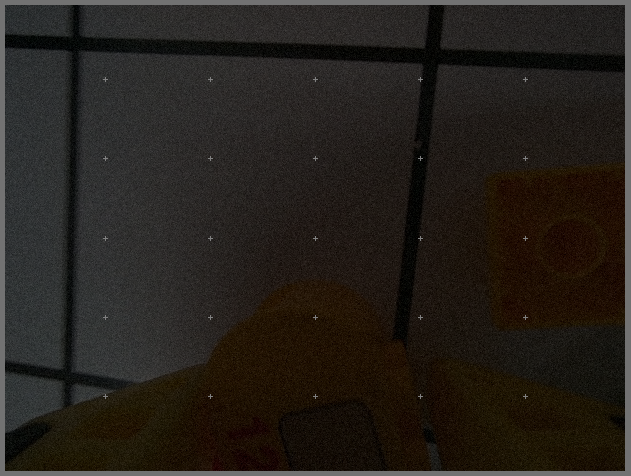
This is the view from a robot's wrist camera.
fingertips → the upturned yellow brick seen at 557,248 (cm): 6.1
